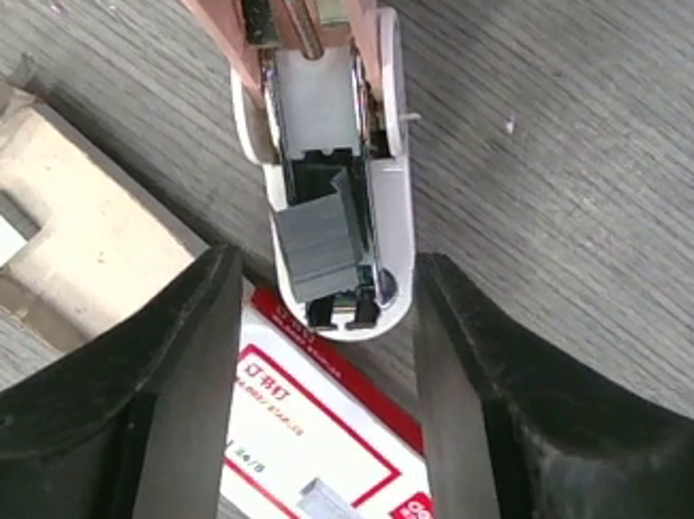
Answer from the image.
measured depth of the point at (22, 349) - 190 millimeters.
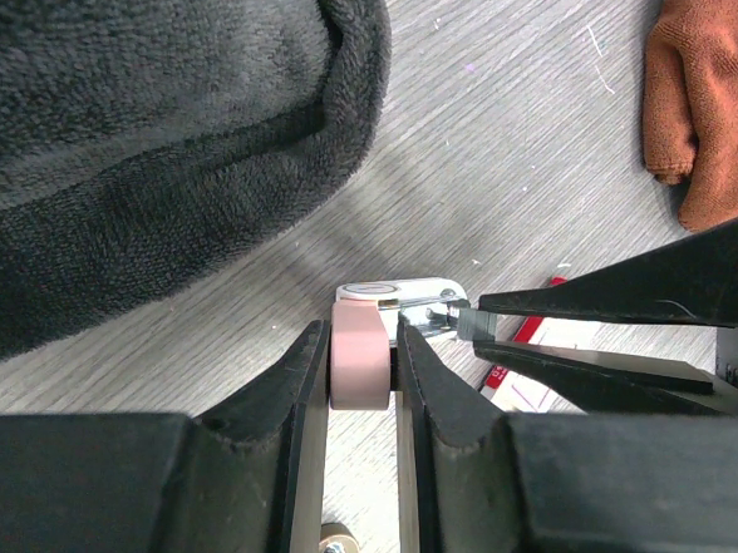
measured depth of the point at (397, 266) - 209 millimeters.
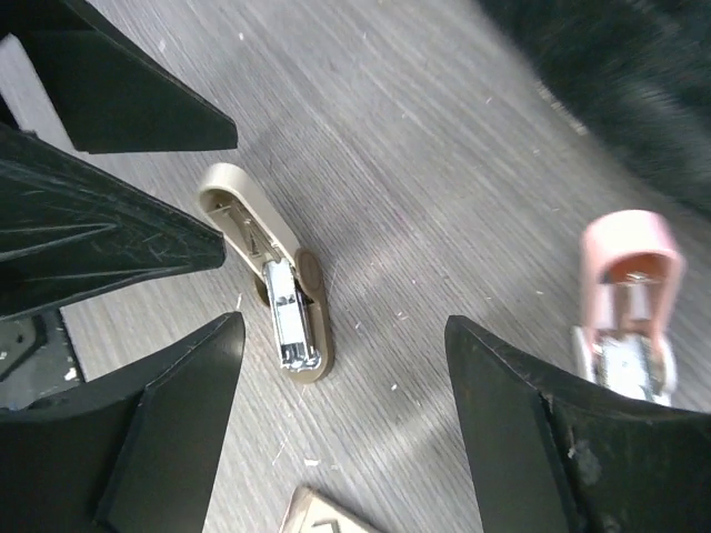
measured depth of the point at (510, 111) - 206 millimeters.
